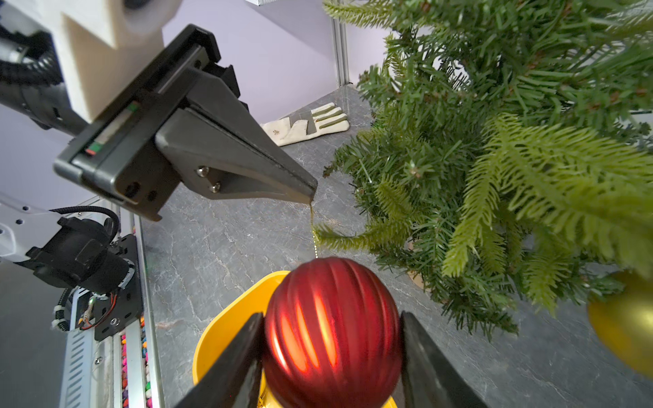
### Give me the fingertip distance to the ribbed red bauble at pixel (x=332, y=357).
29 mm.

